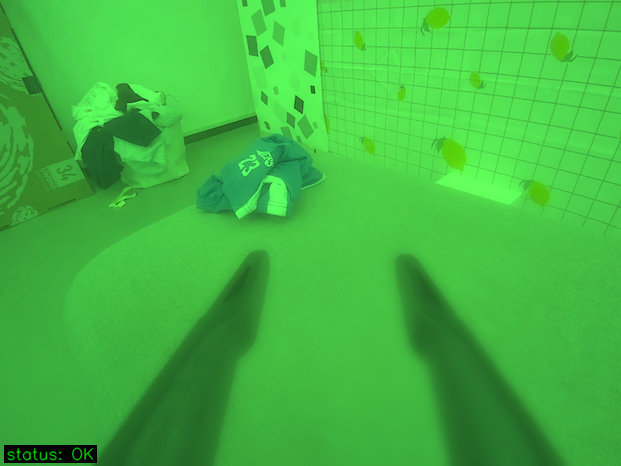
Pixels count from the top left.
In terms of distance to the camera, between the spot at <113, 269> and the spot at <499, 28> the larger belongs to the spot at <499, 28>.
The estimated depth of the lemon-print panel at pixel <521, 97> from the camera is 75.7cm.
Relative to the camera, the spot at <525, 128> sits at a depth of 78.2cm.
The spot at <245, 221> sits 46.2cm from the camera.
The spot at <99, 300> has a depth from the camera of 39.6cm.
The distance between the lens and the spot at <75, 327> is 37.2cm.
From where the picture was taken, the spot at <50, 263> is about 113.8cm away.
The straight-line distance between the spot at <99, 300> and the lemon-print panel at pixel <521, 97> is 95.4cm.
